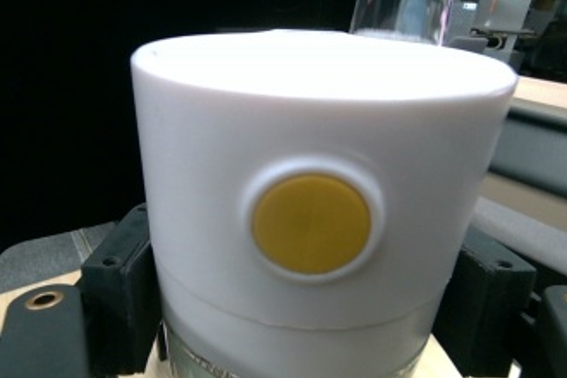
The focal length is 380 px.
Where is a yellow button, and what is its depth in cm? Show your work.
Pixel: (311, 219)
Opposite edges: (253, 224), (370, 224)
Apparent size = 370 − 253 = 117 px
Real size ≈ 1.6 cm
Distance from the camera = focal length × real size ÷ apparent size = 380 × 1.6 ÷ 117 = 5.2 cm
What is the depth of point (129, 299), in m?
0.071
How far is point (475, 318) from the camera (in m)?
0.072
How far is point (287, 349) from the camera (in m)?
0.061
